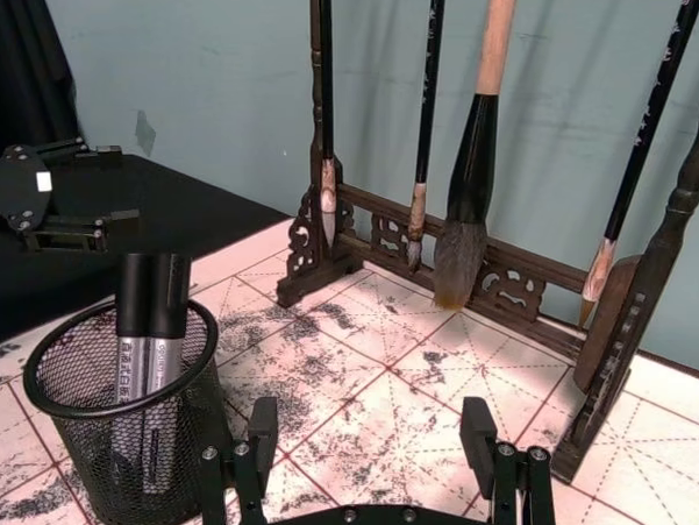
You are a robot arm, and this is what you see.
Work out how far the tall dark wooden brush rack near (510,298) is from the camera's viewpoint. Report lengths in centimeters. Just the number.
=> 29.8
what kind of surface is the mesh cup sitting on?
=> A whitish surface printed with red grid lines, dashed guide lines and smudgy dark ink-like marks.
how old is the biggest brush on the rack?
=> Can't tell its age from a photo.
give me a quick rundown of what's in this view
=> A dark carved wooden rack with four brushes hanging from it stands against a pale blue-green wall. A black mesh cup holding two black-capped markers is at the left, in front of a black surface. Black gripper fingers show at the bottom edge, and part of another black gripper-like mechanism is at the far left.
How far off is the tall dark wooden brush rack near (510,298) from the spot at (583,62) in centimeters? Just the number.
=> 16.9
